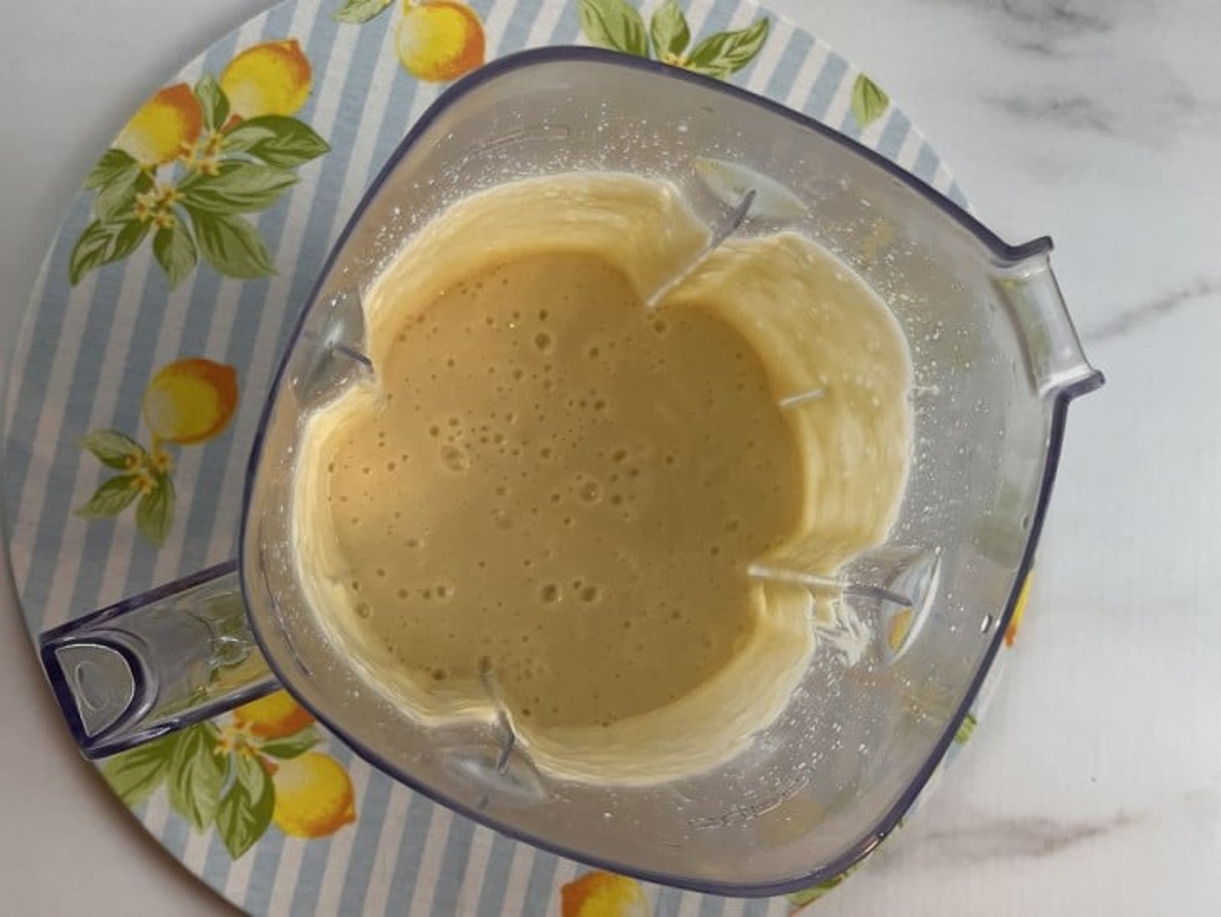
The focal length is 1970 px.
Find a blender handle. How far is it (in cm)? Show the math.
Position in the image: (156, 661)
Edge pixels: (57, 700), (248, 624)
Apparent size = sqrt((248 - 57)^2 + (700 - 624)^2) = 206 px
Physical size: about 4.2 cm
Distance = focal length * physical size / apparent size = 1970 * 4.2 / 206 = 40.2 cm
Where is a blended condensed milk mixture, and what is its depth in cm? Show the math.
Position in the image: (601, 474)
Edge pixels: (365, 670), (847, 268)
Apparent size = sqrt((847 - 365)^2 + (670 - 268)^2) = 628 px
Physical size: about 15.1 cm
Distance = focal length * physical size / apparent size = 1970 * 15.1 / 628 = 47.4 cm
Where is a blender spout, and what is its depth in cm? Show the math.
Position in the image: (1046, 327)
Edge pixels: (1022, 246), (1072, 397)
Apparent size = sqrt((1072 - 1022)^2 + (397 - 246)^2) = 159 px
Physical size: about 3.2 cm
Distance = focal length * physical size / apparent size = 1970 * 3.2 / 159 = 39.6 cm
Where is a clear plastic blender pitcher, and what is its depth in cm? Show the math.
Position in the image: (895, 584)
Edge pixels: (76, 727), (1071, 325)
Apparent size = sqrt((1071 - 76)^2 + (727 - 325)^2) = 1073 px
Physical size: about 22.6 cm
Distance = focal length * physical size / apparent size = 1970 * 22.6 / 1073 = 41.5 cm
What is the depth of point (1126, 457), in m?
0.524
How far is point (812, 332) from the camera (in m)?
0.468
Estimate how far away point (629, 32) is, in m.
0.480
